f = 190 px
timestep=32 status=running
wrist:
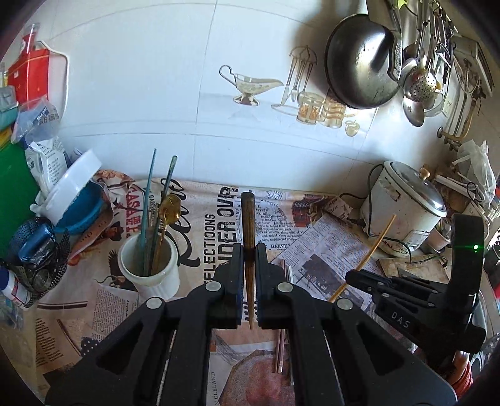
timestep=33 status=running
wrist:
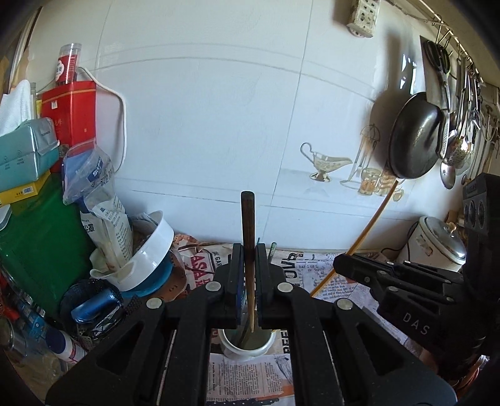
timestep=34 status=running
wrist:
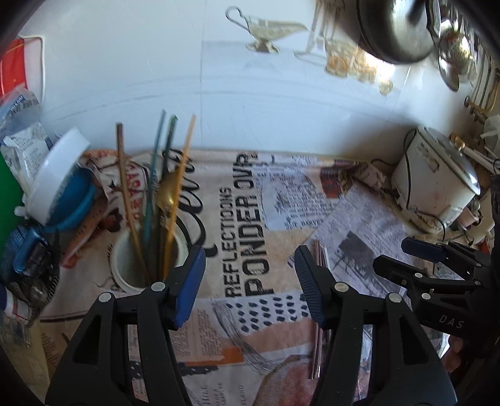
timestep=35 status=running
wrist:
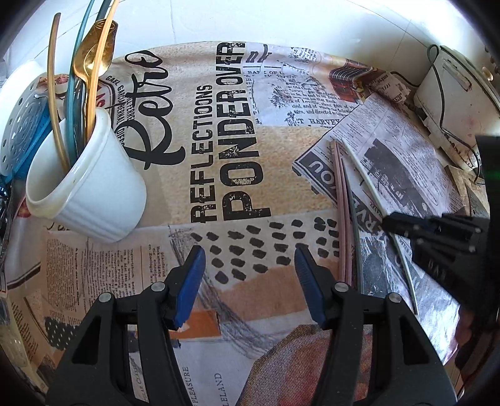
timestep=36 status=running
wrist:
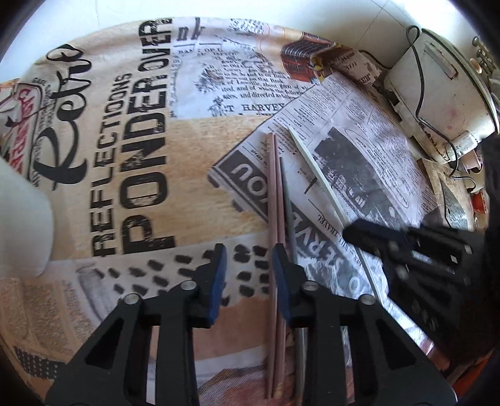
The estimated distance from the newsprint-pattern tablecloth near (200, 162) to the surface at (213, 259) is 0.080 meters.
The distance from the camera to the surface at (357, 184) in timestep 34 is 0.450 meters.
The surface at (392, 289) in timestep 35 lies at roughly 0.143 meters from the camera.
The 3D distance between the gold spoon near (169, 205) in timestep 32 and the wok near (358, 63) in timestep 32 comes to 0.425 meters.
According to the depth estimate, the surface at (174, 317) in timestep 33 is 0.065 meters from the camera.
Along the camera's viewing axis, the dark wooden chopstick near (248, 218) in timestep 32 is 0.118 meters out.
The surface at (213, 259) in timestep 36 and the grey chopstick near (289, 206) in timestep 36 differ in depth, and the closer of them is the surface at (213, 259) in timestep 36.
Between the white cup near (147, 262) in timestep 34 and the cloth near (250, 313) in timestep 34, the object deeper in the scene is the cloth.
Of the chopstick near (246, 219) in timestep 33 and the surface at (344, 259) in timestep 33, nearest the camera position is the chopstick near (246, 219) in timestep 33.
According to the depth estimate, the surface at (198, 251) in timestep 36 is 0.126 meters from the camera.
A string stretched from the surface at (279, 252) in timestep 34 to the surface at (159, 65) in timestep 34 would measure 0.373 meters.
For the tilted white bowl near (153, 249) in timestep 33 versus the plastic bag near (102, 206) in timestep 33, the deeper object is the tilted white bowl.
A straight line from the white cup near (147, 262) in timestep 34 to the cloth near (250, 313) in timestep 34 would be 0.153 meters long.
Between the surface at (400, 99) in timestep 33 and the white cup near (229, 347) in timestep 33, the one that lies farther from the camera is the surface at (400, 99) in timestep 33.
